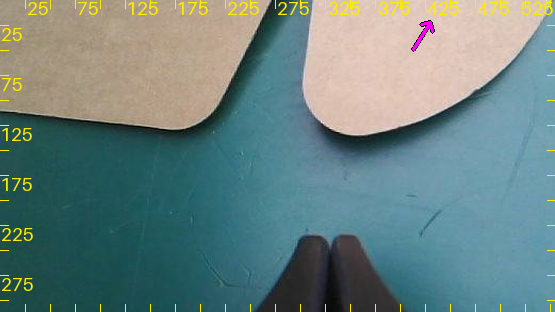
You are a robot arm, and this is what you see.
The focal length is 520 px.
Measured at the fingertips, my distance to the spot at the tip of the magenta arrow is 4.6 inches.
